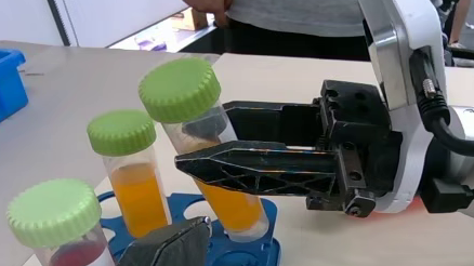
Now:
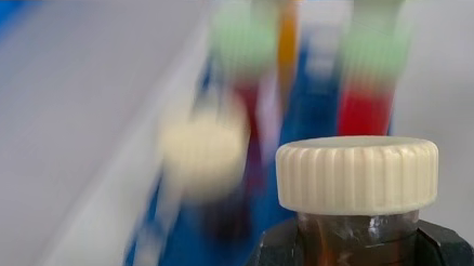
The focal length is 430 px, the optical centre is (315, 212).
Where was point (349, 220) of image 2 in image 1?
moved
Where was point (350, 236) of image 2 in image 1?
moved
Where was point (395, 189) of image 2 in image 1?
moved
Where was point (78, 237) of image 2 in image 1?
out of view
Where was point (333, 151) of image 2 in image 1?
moved
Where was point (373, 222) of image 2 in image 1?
moved
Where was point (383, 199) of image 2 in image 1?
moved
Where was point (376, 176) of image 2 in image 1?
moved
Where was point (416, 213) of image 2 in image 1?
moved
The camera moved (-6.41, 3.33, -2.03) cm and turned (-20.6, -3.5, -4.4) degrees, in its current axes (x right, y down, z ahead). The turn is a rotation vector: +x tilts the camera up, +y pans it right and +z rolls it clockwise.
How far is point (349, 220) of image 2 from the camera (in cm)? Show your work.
Same point in image 1: it moved, so can't triangulate
Depth ≈ 8.1 cm
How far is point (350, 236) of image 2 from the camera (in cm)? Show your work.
Same point in image 1: it moved, so can't triangulate
Depth ≈ 8.1 cm
